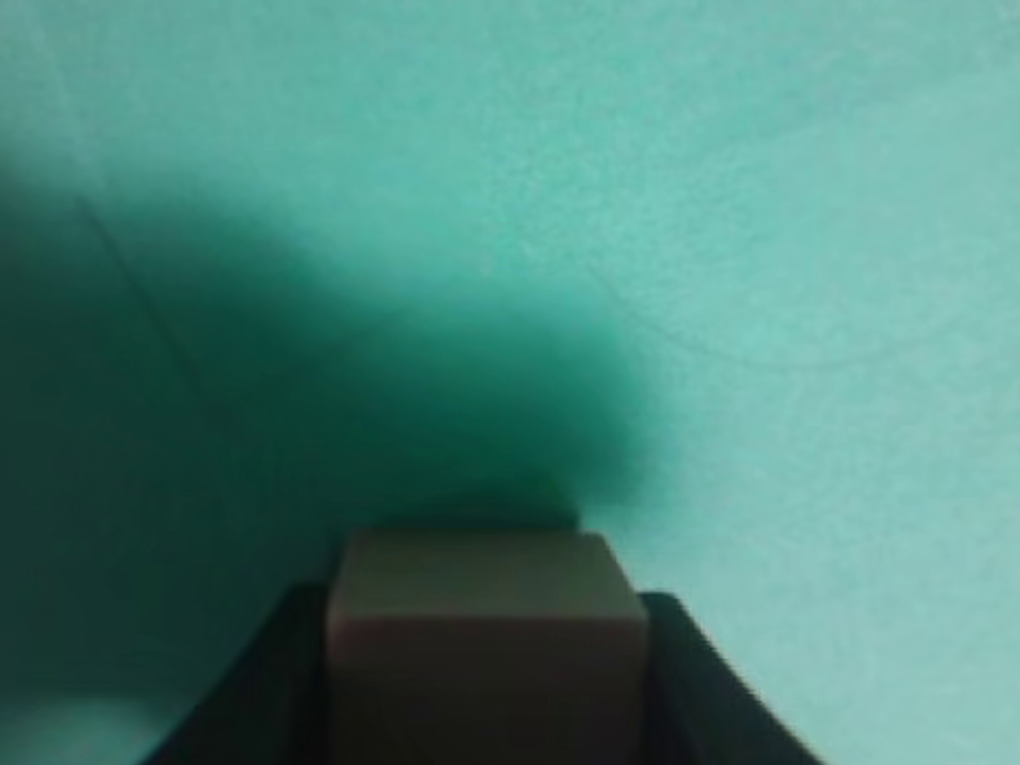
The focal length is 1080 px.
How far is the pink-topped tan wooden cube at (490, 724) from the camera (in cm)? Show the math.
True size ≈ 2.7 cm
Edges: (330, 723), (638, 726)
Size in pixels = √((638 − 330)² + (726 − 723)²) = 308 px
Distance from the camera = focal length × true size ÷ size in pixels = 1080 × 2.7 ÷ 308 = 9.5 cm
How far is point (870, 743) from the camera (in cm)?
13.3
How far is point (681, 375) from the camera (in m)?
0.121
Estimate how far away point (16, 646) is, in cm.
12.4
